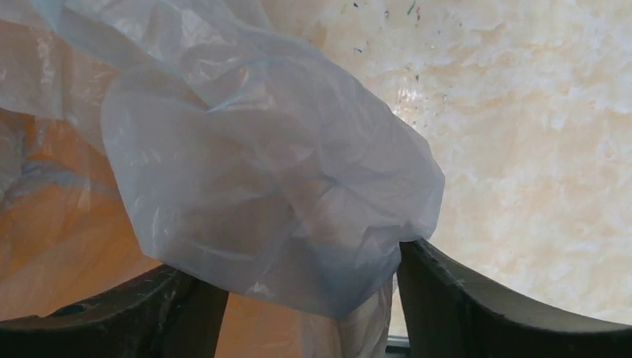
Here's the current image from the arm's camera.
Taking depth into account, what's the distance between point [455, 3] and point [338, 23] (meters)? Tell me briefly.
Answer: Taking depth into account, point [455, 3] and point [338, 23] are 0.094 m apart.
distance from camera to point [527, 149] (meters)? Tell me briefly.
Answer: From where the picture was taken, point [527, 149] is about 0.337 m away.
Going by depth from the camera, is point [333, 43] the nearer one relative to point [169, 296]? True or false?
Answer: false
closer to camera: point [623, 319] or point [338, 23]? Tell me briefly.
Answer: Of point [623, 319] and point [338, 23], the one in front from the camera's view is point [338, 23].
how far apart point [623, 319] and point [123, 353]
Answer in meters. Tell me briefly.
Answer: As the crow flies, point [623, 319] to point [123, 353] is 0.503 m.
